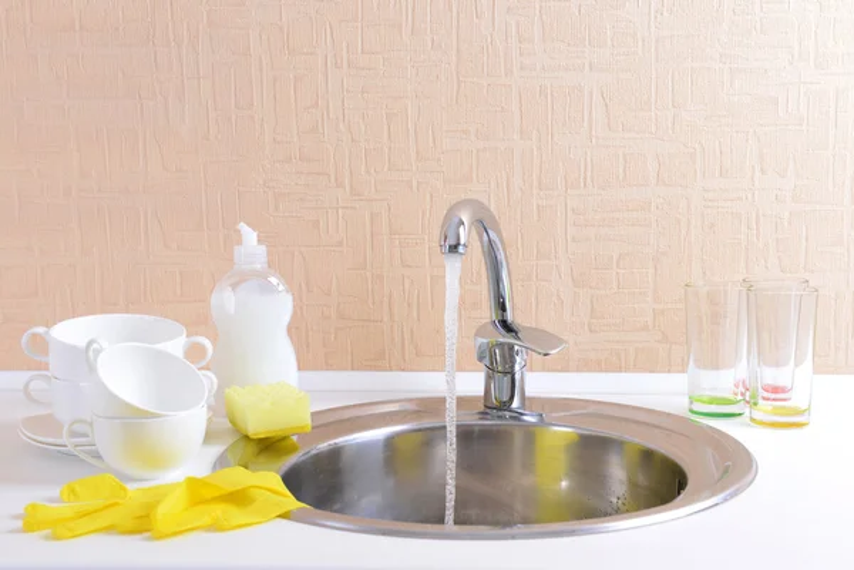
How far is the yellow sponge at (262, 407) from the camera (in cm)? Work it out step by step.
Edge pixels: (226, 414), (310, 406)
Actual size ≈ 9.8 cm
Size in the image = sqrt((310 - 226)^2 + (414 - 406)^2) = 84 px
Focal length ≈ 960 px
Depth = focal length * actual size / size in the image = 960 * 9.8 / 84 = 112.0 cm
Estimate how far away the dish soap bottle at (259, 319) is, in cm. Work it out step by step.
Edge pixels: (242, 222), (252, 385)
Actual size ≈ 20.9 cm
Size in the image = sqrt((252 - 242)^2 + (385 - 222)^2) = 163 px
Depth = focal length * actual size / size in the image = 960 * 20.9 / 163 = 123.1 cm
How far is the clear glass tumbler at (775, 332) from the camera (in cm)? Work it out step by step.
Edge pixels: (775, 278), (778, 402)
Actual size ≈ 16.3 cm
Size in the image = sqrt((778 - 775)^2 + (402 - 278)^2) = 124 px
Depth = focal length * actual size / size in the image = 960 * 16.3 / 124 = 126.2 cm
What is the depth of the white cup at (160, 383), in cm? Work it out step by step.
Edge pixels: (91, 378), (216, 378)
Actual size ≈ 13.7 cm
Size in the image = 216 - 91 = 125 px
Depth = focal length * actual size / size in the image = 960 * 13.7 / 125 = 105.2 cm
